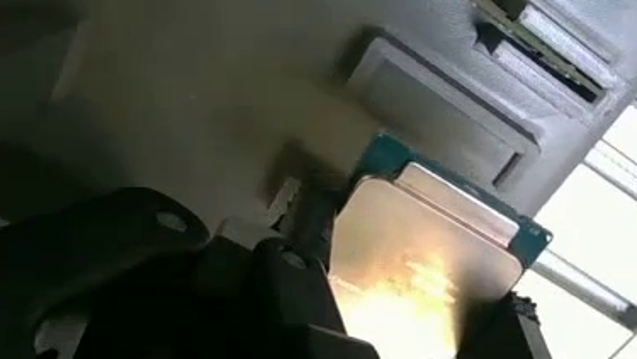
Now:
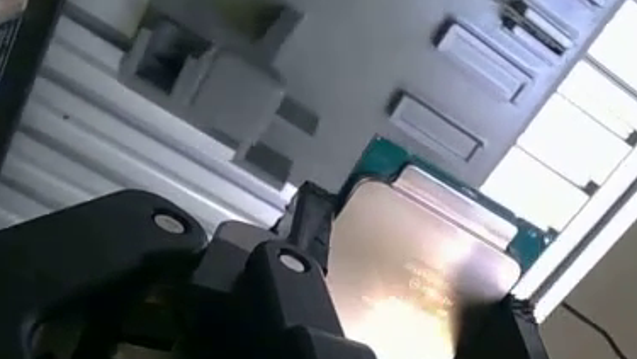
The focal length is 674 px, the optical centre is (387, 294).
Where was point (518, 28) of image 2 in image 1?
[508, 47]
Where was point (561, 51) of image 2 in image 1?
[593, 94]
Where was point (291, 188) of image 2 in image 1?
hidden
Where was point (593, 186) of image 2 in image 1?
out of view
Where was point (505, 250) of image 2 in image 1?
moved
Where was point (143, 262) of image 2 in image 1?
on the gripper
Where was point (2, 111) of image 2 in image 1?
out of view
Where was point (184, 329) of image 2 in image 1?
on the gripper
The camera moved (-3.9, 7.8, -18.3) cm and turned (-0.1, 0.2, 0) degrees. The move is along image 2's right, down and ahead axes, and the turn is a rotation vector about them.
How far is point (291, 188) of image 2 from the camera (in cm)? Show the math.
In image 1: hidden, so can't triangulate
Depth by eye ≈ 42.5 cm
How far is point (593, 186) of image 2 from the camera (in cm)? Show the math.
In image 1: out of view, so can't triangulate
Depth by eye ≈ 43.4 cm
